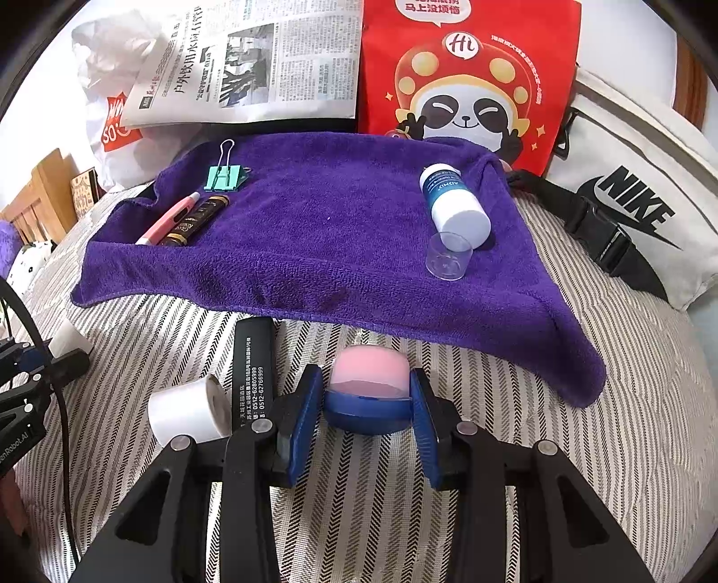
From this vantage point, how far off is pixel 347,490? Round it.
approximately 9 centimeters

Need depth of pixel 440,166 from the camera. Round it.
approximately 20 centimeters

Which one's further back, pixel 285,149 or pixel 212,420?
pixel 285,149

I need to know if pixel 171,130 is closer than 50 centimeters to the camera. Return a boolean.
true

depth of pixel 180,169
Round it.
approximately 22 centimeters

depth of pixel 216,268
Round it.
approximately 12 centimeters

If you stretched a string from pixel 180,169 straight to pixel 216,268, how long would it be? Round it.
approximately 20 centimeters

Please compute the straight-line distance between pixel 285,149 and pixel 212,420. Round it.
approximately 27 centimeters

